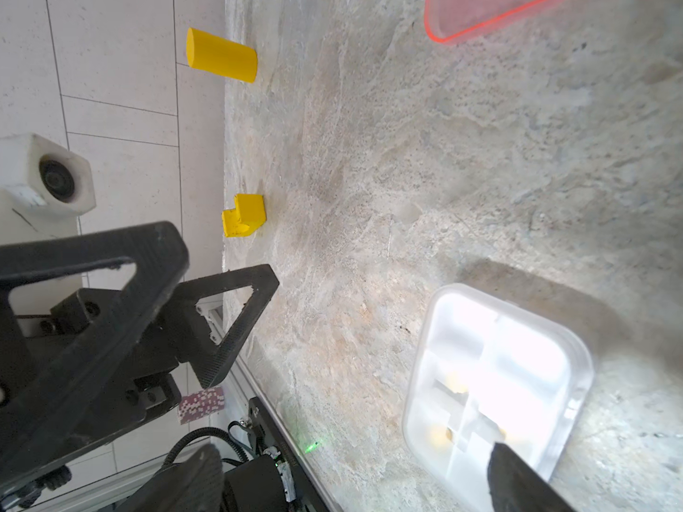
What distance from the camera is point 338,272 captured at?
0.844ft

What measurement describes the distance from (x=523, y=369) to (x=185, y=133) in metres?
0.522

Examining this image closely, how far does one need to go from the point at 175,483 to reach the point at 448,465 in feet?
0.532

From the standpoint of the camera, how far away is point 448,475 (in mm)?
180

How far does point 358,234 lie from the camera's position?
0.766 ft

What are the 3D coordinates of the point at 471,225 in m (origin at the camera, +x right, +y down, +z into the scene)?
(0.066, -0.014, 0.161)

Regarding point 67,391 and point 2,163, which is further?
point 2,163

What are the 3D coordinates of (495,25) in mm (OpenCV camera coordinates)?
(70, -96, 147)

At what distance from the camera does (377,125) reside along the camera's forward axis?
0.694 feet

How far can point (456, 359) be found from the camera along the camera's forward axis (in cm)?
17.0

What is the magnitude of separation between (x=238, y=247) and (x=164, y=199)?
0.159 metres

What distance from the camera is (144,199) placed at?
19.23 inches

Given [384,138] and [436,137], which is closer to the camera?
[436,137]

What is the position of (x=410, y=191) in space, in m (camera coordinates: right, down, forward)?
(0.042, -0.036, 0.192)

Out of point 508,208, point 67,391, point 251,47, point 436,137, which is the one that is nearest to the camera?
point 67,391

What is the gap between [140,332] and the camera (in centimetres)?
10.4

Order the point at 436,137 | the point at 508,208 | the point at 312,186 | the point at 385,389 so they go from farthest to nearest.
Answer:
the point at 312,186, the point at 385,389, the point at 436,137, the point at 508,208

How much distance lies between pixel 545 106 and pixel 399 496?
0.778 feet

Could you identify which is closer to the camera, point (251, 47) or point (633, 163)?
point (633, 163)

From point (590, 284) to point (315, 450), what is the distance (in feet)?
0.932

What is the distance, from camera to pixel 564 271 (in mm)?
128

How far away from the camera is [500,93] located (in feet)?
0.480

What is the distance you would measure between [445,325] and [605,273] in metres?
0.077
